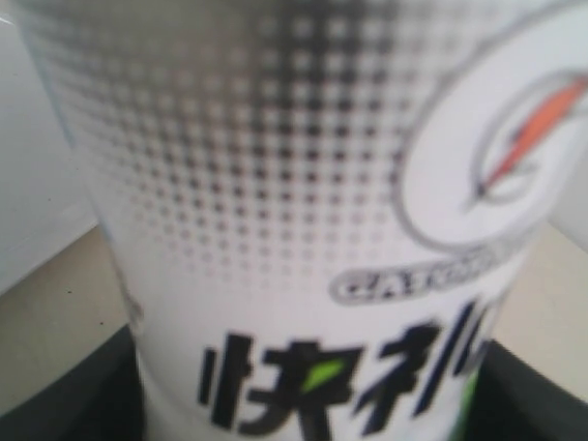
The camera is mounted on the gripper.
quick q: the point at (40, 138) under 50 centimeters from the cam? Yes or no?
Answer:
Yes
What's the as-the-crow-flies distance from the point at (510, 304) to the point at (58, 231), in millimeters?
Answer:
Looks like 224 millimeters.
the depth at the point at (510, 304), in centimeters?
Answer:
About 27 centimeters.
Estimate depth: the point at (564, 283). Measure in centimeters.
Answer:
Estimated at 32 centimeters.
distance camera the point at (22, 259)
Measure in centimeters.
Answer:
Its depth is about 18 centimeters.
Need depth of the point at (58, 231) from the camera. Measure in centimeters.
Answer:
Close to 20 centimeters.
